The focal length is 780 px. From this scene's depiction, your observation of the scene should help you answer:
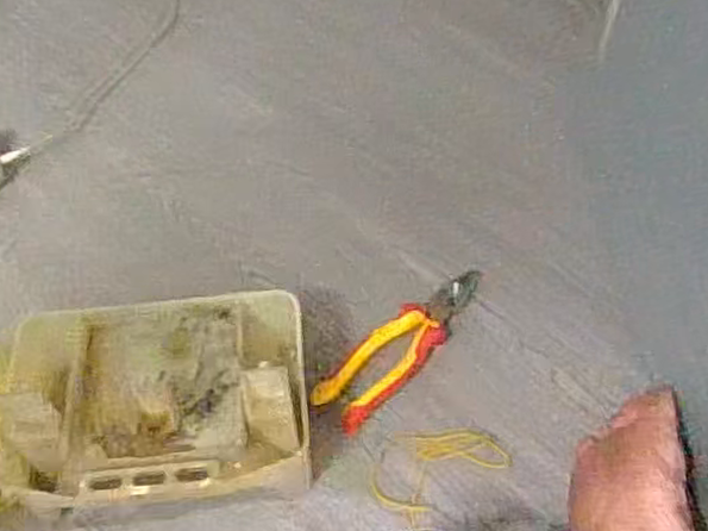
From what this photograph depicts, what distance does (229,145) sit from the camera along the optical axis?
0.913 m

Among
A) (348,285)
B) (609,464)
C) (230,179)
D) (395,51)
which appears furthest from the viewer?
(395,51)

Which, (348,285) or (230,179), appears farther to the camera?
(230,179)

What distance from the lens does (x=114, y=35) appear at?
1055 millimetres

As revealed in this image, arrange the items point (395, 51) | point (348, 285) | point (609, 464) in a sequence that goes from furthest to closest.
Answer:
point (395, 51)
point (348, 285)
point (609, 464)

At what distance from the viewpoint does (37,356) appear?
655 millimetres

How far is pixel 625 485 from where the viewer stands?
0.594 m

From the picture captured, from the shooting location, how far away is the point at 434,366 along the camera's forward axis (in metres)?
0.712

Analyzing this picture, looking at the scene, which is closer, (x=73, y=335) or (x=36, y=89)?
(x=73, y=335)

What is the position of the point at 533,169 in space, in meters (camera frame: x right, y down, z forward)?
(0.195, -0.104, 0.861)

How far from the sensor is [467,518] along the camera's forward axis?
636 millimetres

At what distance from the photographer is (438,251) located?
2.659ft

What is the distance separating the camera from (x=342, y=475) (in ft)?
2.187

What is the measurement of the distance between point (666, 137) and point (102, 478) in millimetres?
533

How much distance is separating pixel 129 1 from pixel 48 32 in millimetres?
122

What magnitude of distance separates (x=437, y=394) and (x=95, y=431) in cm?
29.1

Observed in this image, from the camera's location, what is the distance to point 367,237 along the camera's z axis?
0.823 metres

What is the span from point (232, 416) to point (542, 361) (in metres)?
0.292

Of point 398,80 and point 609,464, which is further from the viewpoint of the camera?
point 398,80

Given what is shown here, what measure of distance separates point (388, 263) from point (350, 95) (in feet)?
0.862

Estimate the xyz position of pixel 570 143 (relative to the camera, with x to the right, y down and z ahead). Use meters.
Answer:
(0.231, -0.130, 0.849)

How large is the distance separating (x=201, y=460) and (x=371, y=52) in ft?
1.980

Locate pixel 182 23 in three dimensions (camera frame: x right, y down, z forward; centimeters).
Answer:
(-23.4, -33.0, 106.8)
